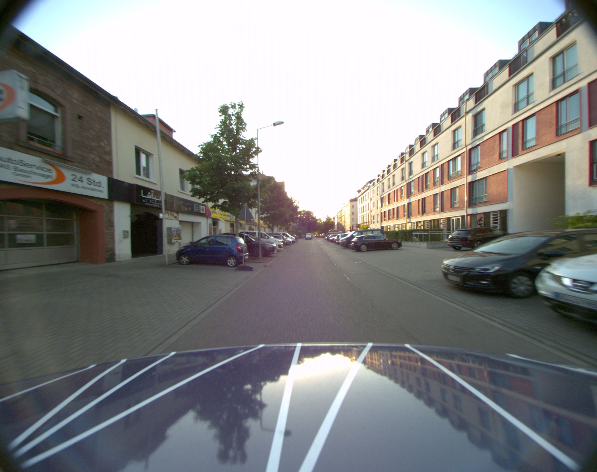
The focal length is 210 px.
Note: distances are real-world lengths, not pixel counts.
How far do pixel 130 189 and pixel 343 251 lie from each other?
16.1 m

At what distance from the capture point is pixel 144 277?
7.78 meters

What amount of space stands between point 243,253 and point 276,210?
671 inches

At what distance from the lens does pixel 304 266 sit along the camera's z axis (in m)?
11.1

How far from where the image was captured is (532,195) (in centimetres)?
1775

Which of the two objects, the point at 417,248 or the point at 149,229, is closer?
the point at 149,229

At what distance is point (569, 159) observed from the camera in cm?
1365

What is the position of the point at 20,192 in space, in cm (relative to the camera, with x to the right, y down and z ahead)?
(-912, -150, 685)

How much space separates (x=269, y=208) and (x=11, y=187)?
1831 cm

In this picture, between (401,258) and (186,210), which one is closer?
(401,258)

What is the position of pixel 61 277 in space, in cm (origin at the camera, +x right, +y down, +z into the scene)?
(-828, 136, 729)

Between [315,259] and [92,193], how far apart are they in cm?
1146

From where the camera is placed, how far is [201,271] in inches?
365

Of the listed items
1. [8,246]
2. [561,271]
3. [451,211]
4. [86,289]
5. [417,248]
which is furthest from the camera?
[451,211]

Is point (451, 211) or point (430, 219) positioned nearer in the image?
point (451, 211)

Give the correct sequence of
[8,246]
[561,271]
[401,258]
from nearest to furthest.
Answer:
[561,271], [8,246], [401,258]

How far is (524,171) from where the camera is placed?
17.6 m

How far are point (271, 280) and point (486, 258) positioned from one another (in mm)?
6549

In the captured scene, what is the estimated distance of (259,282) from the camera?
7.58 metres

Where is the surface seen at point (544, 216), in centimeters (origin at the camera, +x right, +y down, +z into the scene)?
(2091, -185, 1792)

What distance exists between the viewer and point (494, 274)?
4746 mm

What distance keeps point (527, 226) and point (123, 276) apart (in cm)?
2775

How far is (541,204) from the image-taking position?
17.9 m
